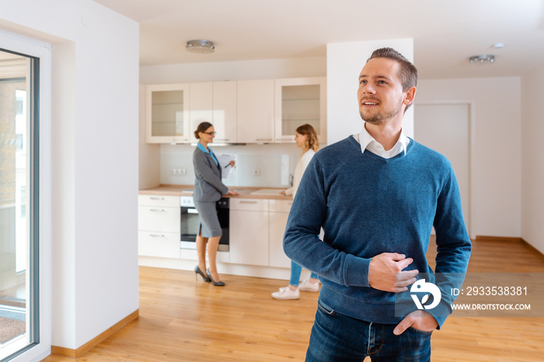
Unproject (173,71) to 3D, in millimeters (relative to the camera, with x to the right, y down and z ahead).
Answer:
(-1222, -1366, 5203)

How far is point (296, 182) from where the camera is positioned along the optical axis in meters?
3.81

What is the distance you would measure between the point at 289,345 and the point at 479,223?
4496 mm

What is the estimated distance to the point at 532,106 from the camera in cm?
541

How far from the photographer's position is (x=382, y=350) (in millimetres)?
1180

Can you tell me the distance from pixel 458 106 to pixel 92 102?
527cm

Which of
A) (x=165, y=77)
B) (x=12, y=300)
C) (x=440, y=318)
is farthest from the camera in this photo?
(x=165, y=77)

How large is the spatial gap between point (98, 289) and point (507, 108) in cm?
580

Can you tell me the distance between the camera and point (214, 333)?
119 inches

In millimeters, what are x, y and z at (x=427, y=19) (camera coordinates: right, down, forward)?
(1217, -1272, 3287)

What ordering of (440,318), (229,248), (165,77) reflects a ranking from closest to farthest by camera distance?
1. (440,318)
2. (229,248)
3. (165,77)

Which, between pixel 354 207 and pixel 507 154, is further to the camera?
pixel 507 154

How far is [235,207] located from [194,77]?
71.3 inches

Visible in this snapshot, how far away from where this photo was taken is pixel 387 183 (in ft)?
3.84

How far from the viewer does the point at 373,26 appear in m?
3.48

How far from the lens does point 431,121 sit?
6320mm

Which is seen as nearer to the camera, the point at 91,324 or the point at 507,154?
the point at 91,324

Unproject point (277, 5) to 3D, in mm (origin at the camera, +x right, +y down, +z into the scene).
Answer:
(42, -1257, 2990)

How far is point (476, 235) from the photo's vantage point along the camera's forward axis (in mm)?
6203

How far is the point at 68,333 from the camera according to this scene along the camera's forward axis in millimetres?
2699

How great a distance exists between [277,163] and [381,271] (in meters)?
3.93

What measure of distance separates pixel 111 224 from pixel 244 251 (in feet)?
5.47

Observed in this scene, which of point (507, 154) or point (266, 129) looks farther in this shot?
point (507, 154)
